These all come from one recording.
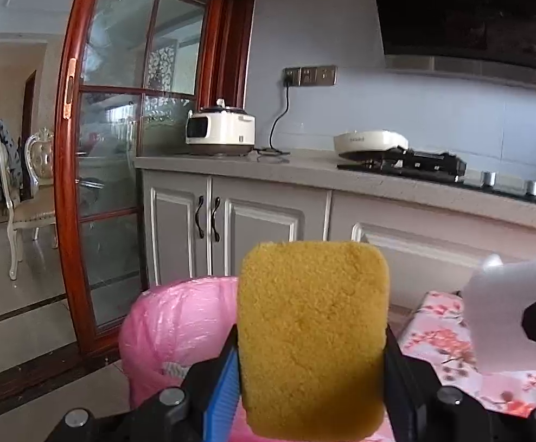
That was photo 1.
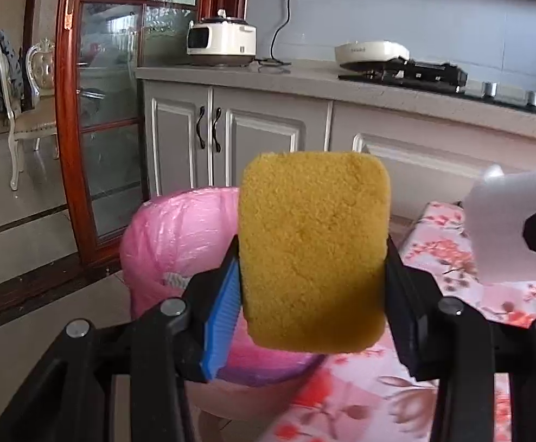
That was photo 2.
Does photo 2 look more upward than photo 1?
no
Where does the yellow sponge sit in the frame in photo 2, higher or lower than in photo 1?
higher
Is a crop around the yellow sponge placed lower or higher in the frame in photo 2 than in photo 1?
higher
